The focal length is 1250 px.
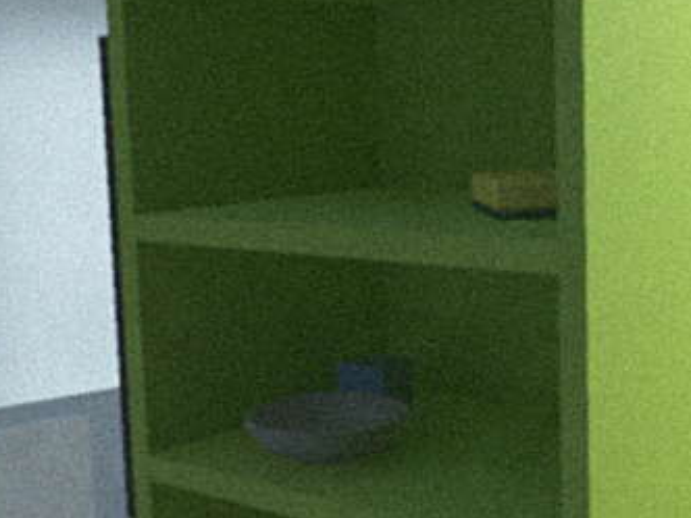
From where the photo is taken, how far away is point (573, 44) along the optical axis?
24.57 inches

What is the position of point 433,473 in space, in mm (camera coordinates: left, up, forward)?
(-58, -142, 829)

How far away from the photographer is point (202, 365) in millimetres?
938

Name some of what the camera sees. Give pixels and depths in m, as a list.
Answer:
- sponge (517, 194): 0.755 m
- bowl (327, 419): 0.929 m
- block (377, 377): 0.962 m

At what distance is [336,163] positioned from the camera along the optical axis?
3.368 feet

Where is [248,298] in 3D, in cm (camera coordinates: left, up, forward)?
(7.3, -3.0, 96.6)

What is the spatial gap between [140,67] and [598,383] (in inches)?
16.08

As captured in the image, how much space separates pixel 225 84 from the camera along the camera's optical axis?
93.7 centimetres

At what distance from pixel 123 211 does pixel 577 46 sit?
388mm

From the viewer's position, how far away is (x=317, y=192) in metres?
1.01

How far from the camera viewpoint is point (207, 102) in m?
0.93

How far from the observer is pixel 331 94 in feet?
3.34

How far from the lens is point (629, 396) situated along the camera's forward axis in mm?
673
